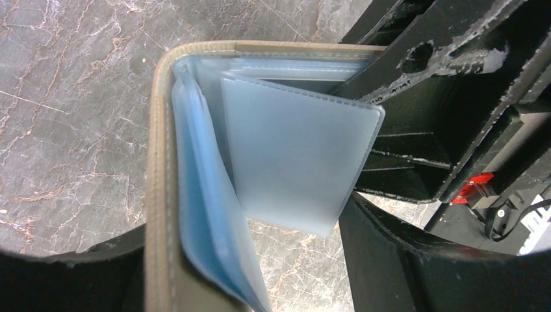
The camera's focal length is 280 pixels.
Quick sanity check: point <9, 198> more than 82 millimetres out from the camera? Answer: yes
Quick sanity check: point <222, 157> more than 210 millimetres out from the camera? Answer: no
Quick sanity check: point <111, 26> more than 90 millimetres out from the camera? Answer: yes
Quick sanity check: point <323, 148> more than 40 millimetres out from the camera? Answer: yes
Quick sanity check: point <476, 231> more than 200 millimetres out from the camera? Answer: yes
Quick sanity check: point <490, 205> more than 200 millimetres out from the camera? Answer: no
